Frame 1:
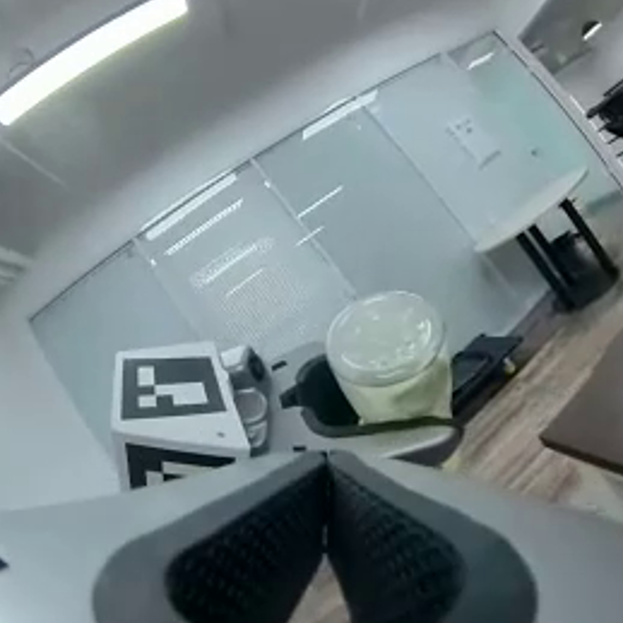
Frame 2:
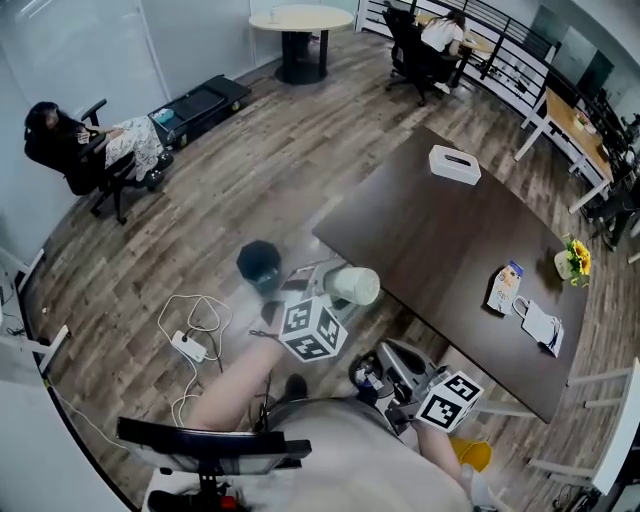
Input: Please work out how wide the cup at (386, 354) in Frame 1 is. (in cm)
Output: approx. 6.3 cm
